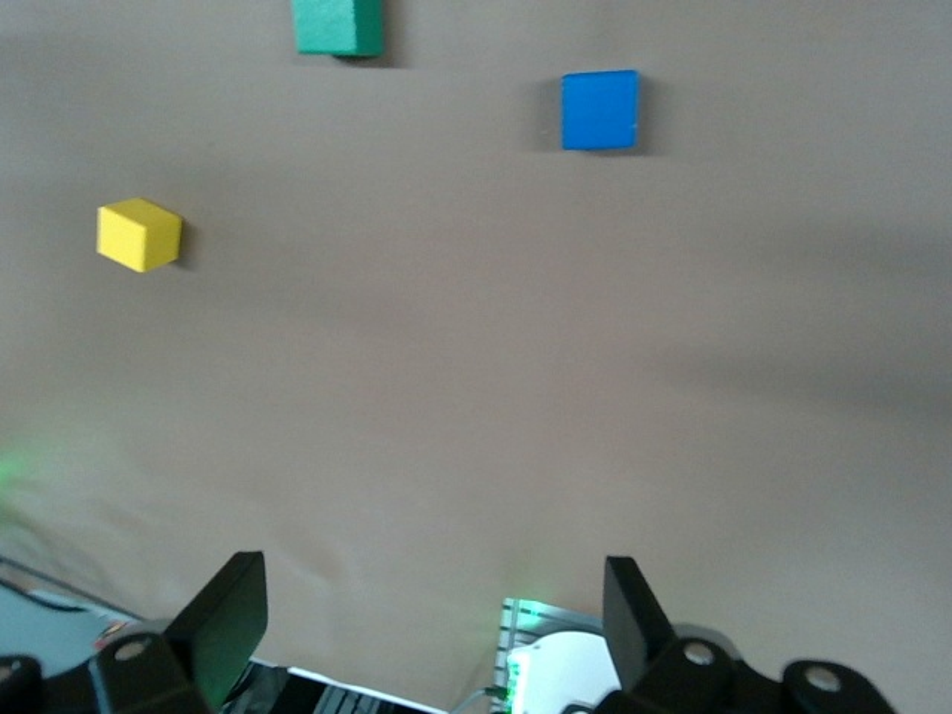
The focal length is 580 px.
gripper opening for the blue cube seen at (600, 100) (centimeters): 5.0
